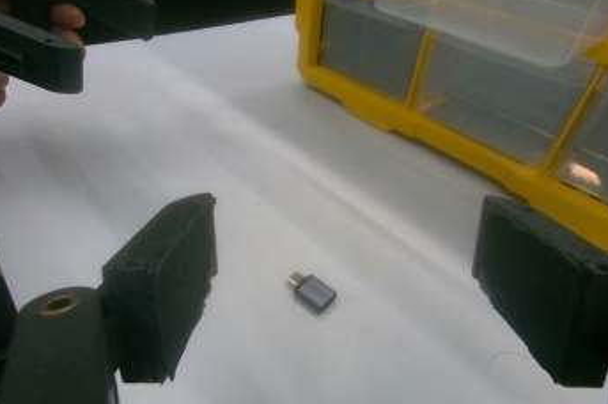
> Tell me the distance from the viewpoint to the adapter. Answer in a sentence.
Measured from the camera, the adapter is 20.5 cm away.
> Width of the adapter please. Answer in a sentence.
Edge to edge, the adapter spans 1.5 cm.
